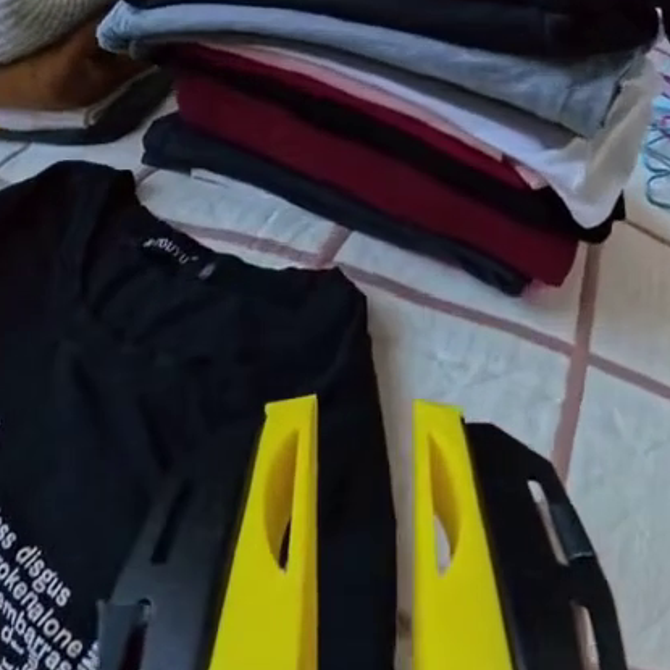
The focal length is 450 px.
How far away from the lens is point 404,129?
10.36 inches

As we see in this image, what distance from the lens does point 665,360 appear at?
0.29 metres

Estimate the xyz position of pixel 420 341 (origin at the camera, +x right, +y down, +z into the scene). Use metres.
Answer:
(0.054, 0.003, 0.286)

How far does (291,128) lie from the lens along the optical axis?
0.31 meters

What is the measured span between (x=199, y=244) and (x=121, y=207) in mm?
90

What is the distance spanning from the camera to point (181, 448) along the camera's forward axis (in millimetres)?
222

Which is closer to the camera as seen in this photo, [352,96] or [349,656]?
[349,656]

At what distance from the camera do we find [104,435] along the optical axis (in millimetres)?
228

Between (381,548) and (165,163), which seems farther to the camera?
(165,163)

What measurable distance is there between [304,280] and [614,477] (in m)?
0.23

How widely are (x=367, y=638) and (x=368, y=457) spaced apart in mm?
90

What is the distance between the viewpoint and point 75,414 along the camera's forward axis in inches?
9.28

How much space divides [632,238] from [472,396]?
267 millimetres

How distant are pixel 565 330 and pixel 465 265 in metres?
0.09

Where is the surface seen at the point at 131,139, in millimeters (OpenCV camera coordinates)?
(-201, -205, 426)

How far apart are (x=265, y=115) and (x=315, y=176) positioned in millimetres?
58

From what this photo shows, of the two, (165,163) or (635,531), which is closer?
(635,531)

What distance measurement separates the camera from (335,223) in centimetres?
34.7

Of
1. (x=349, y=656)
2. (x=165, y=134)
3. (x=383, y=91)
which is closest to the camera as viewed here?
(x=349, y=656)

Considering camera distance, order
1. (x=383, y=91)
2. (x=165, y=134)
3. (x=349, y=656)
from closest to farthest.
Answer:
(x=349, y=656)
(x=383, y=91)
(x=165, y=134)

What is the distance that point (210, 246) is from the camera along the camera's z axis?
33.0 centimetres

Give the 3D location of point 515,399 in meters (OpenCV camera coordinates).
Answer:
(0.111, 0.036, 0.263)

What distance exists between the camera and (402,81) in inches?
8.87
